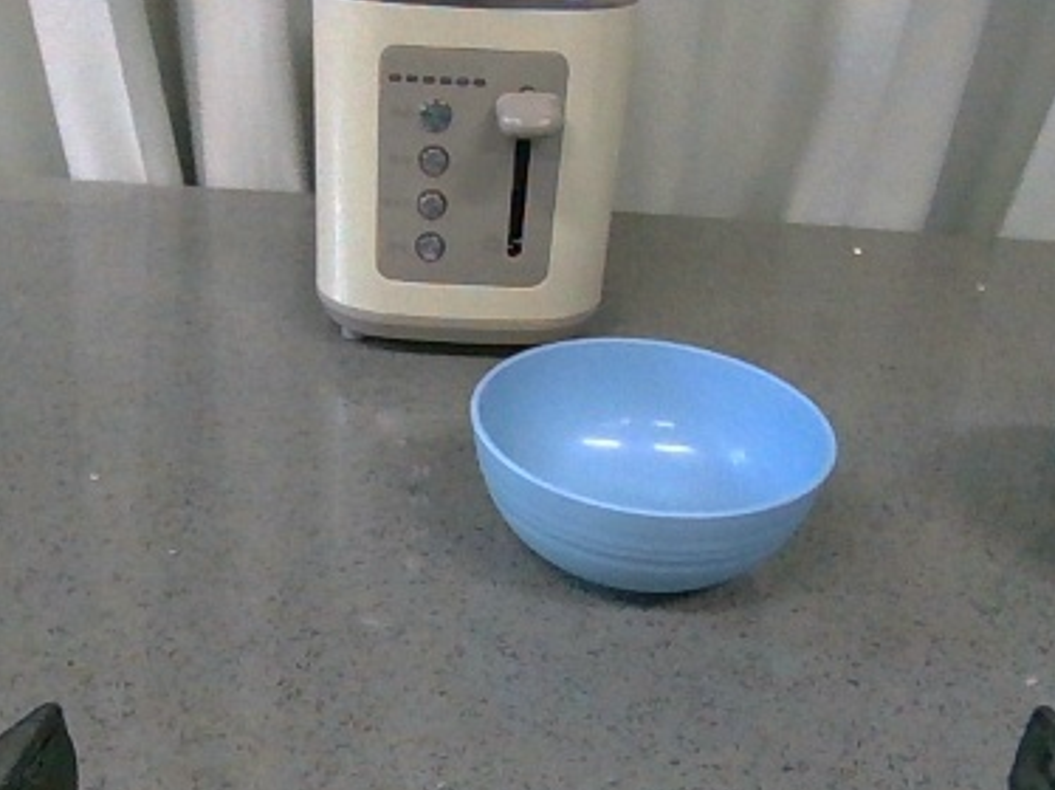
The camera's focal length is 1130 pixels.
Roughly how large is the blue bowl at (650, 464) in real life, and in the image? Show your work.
True span ≈ 12.8 cm
Opposite edges: (480, 465), (830, 465)
Span in the image = 830 - 480 = 350 px
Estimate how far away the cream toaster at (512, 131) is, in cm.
53.1
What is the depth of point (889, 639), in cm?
40.2
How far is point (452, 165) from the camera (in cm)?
52.4
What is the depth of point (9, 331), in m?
0.601
